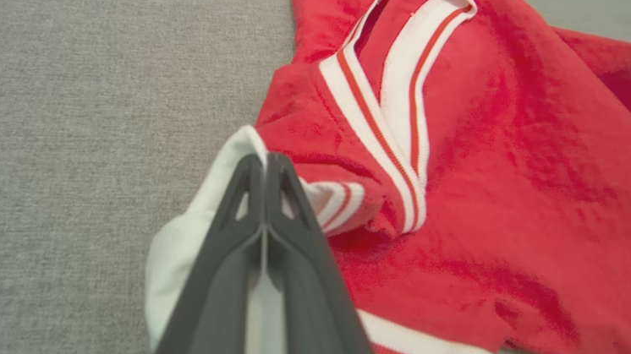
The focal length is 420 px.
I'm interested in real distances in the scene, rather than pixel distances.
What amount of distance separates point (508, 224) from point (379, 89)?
7.4 cm

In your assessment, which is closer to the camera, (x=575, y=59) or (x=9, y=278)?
(x=9, y=278)

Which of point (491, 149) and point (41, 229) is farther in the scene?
point (491, 149)

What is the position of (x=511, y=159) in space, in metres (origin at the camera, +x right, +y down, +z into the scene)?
(0.088, -0.009, 0.202)

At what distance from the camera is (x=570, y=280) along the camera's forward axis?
0.535ft

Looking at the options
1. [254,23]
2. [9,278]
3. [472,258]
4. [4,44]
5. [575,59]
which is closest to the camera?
[9,278]

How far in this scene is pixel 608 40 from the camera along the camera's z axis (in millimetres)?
224

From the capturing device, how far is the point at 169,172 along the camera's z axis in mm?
157

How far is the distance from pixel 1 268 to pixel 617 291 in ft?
0.704

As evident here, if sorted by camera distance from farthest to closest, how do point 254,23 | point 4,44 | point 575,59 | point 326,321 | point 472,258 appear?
point 254,23 > point 575,59 > point 4,44 > point 472,258 > point 326,321

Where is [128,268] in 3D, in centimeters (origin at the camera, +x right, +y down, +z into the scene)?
(-6.2, 3.1, 13.2)

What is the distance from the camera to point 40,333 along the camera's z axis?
114 millimetres

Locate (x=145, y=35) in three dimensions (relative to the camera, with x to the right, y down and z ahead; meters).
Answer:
(-0.091, -0.076, 0.208)

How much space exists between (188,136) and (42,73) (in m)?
0.080

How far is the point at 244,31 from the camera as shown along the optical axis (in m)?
0.231

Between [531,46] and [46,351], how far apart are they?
9.61 inches

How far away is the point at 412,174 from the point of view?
0.513 ft

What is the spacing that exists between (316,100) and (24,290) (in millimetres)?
120

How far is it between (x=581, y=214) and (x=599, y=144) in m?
0.032

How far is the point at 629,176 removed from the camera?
185 millimetres

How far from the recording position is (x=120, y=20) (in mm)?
213

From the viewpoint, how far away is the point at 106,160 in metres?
0.154
